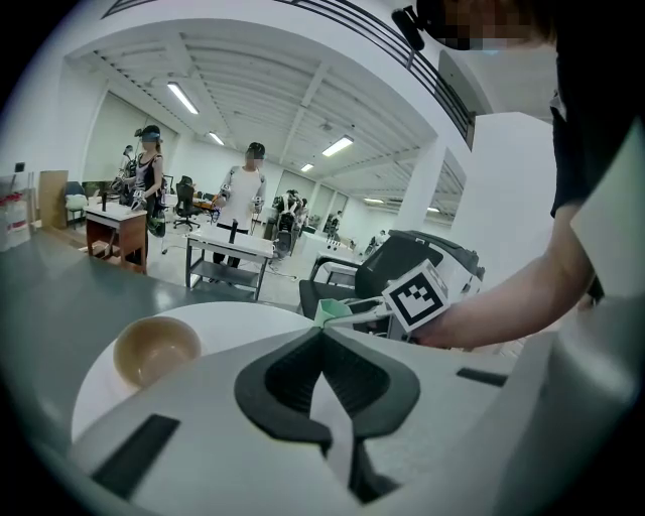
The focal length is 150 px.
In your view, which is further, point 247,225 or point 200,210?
point 200,210

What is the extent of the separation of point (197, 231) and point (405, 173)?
399.5 centimetres

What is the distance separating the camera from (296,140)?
11.032ft

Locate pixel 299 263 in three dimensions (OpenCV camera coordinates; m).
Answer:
(-0.492, 0.170, 3.465)

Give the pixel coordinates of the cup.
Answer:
[329,309]

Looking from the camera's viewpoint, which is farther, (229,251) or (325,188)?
(325,188)

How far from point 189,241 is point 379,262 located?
1476mm

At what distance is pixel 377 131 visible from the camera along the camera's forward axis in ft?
6.679

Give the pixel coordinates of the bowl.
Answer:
(157, 348)

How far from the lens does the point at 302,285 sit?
992 millimetres

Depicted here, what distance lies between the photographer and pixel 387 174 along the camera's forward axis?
3.556 metres

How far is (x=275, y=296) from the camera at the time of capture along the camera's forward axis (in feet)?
6.472

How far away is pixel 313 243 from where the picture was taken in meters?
3.976

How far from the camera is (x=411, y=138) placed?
71.78 inches

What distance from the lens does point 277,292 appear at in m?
2.086

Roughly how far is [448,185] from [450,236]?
1.744 metres

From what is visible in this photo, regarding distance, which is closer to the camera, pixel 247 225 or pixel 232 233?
pixel 232 233

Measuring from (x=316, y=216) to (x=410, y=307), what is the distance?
4823 millimetres

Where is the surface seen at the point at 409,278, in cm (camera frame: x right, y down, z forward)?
(11.4, 2.9, 17.8)
